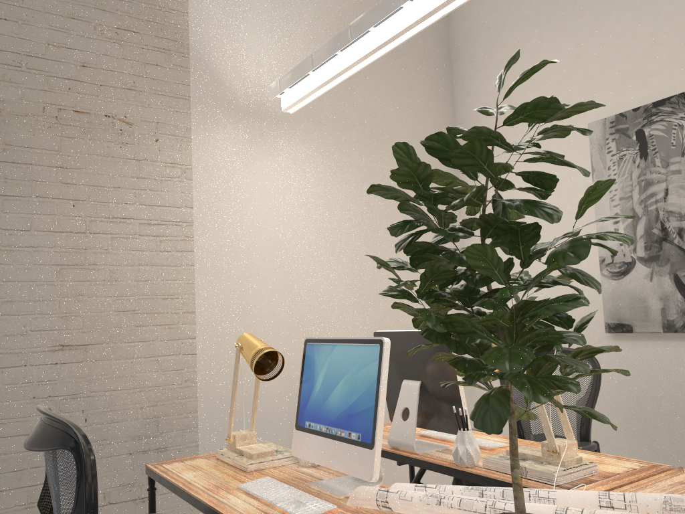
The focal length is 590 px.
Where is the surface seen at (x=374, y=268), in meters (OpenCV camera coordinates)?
(0.20, 0.01, 3.78)

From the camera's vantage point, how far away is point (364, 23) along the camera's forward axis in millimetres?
2404

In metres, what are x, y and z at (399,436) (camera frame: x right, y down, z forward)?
(0.23, 0.69, 2.41)

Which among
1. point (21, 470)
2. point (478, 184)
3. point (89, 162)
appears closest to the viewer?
point (21, 470)

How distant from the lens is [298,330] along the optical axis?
3425mm

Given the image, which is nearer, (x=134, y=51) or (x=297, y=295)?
(x=134, y=51)

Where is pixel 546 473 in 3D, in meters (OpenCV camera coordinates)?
(0.64, 0.65, 1.86)

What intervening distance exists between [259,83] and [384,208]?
1.11m

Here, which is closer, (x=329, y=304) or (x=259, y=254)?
(x=259, y=254)

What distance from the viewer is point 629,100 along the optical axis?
321cm

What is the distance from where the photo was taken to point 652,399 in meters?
3.09

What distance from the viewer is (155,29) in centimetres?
313

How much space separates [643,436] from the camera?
3.12 m

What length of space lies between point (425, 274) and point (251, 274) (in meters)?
2.31

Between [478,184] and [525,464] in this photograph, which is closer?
[525,464]

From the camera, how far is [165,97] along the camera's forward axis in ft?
10.2

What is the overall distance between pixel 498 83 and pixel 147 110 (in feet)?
7.64

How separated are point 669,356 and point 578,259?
247 centimetres

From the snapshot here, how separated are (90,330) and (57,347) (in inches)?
6.2

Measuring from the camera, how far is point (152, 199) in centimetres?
303

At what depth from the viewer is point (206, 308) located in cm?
313

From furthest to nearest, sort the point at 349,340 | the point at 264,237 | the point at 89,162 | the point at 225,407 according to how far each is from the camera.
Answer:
the point at 264,237, the point at 225,407, the point at 89,162, the point at 349,340

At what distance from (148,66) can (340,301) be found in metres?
1.69
